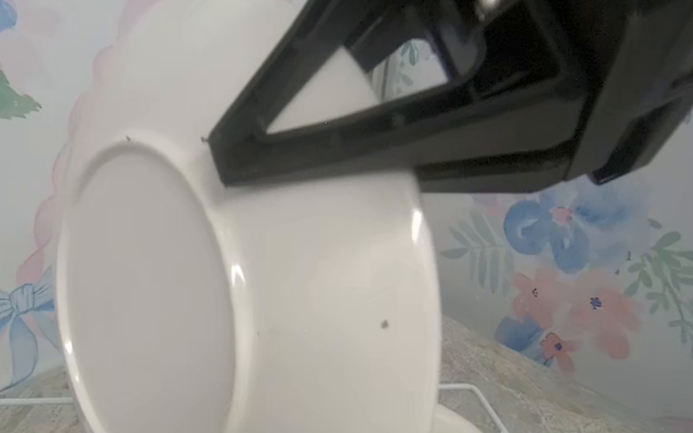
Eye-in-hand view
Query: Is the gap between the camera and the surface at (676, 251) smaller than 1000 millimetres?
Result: yes
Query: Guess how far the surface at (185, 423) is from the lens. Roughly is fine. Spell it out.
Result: one hundred sixty-two millimetres
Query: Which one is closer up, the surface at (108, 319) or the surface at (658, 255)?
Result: the surface at (108, 319)
